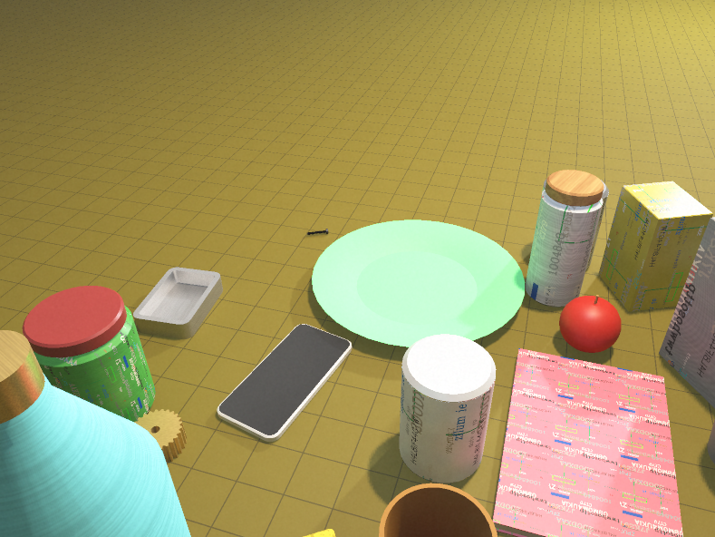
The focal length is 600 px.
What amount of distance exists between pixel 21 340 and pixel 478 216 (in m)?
0.727

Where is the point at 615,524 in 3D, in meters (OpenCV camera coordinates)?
(0.201, 0.199, 0.463)

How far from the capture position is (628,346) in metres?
0.639

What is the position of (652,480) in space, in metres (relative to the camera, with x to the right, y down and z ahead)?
(0.244, 0.176, 0.494)

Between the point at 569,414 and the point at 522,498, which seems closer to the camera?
the point at 522,498

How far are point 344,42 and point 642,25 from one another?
846mm

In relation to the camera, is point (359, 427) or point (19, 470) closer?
point (19, 470)

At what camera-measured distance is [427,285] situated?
72.6 centimetres

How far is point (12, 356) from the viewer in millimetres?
197

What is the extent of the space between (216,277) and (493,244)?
0.352m

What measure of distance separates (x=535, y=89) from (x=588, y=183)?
2.430 ft

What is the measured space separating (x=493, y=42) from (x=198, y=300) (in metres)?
1.231

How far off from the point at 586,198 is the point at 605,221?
0.266m

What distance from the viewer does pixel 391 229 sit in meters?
0.809

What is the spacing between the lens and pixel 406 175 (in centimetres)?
97.1

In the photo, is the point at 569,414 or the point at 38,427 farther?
the point at 569,414

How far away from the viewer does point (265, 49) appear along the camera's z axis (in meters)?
1.570

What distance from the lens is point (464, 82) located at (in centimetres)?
132.7

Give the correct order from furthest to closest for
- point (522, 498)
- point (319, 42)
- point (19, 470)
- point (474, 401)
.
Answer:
point (319, 42), point (522, 498), point (474, 401), point (19, 470)

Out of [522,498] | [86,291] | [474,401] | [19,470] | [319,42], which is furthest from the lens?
[319,42]

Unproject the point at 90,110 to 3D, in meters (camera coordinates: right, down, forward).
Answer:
(-0.556, -0.329, 1.236)

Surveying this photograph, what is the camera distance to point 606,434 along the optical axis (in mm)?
533

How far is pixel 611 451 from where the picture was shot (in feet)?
1.700
